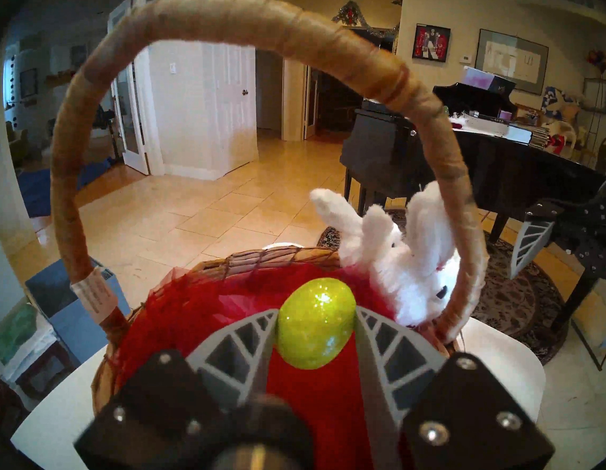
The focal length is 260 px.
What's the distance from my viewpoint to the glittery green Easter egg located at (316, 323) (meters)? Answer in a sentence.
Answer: I'd estimate 0.111 m.
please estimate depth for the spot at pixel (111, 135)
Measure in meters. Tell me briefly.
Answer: 3.328 m.
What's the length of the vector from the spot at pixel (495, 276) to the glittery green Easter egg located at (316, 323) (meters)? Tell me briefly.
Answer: 2.020 m or so.
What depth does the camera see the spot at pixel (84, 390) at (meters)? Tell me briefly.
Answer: Approximately 0.222 m.
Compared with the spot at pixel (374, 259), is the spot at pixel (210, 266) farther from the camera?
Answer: yes
